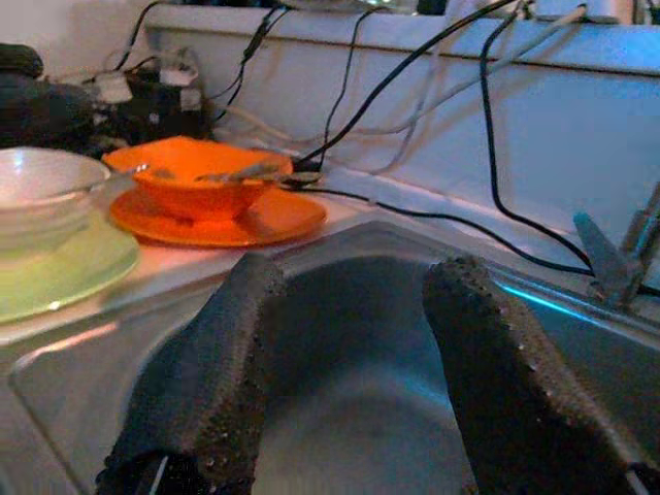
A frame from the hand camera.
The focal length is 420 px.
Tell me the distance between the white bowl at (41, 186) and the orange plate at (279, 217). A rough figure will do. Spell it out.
twenty-three centimetres
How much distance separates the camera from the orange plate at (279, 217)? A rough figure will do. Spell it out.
forty-seven centimetres
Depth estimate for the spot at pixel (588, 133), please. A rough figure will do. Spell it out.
forty centimetres
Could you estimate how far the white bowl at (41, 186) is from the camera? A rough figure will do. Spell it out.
thirty-five centimetres
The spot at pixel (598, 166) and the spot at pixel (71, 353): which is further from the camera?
the spot at pixel (598, 166)
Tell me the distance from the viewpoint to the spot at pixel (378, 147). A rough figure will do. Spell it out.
fifty-seven centimetres
